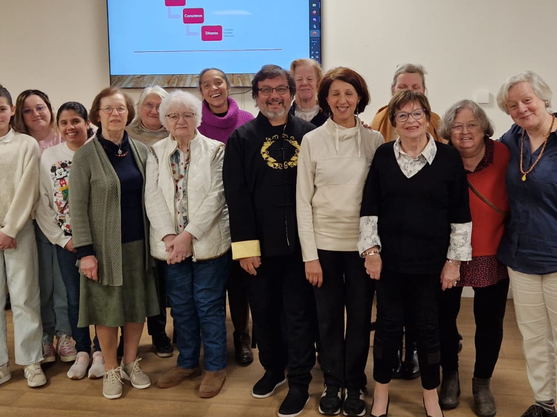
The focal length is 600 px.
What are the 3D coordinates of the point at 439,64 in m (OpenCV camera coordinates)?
(1.19, -1.07, 4.36)

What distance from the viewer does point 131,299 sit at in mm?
2980

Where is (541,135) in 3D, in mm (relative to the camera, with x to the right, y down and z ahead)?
(1058, -297, 2380)

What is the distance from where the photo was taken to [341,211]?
257cm

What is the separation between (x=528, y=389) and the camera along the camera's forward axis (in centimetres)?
301

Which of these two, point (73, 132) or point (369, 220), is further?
point (73, 132)

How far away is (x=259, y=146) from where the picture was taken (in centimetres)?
270

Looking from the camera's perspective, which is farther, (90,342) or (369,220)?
(90,342)

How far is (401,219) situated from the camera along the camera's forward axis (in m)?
2.43

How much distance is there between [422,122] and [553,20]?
8.03 ft

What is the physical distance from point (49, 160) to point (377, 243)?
1710 millimetres

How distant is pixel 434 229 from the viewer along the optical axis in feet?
7.94

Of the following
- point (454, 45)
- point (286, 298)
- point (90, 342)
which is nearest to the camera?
point (286, 298)

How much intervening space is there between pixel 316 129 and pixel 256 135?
0.28m

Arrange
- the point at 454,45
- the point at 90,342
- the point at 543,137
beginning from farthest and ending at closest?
1. the point at 454,45
2. the point at 90,342
3. the point at 543,137

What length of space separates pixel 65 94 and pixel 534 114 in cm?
378

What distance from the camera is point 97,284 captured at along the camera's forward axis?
292cm

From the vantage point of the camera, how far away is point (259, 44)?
4.49 metres

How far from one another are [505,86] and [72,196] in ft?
6.44

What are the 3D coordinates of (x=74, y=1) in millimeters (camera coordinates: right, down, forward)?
(-1623, -1650, 4710)

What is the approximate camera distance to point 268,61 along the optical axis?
4.53 meters

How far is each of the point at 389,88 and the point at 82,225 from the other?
260 cm

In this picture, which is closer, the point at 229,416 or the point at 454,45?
the point at 229,416
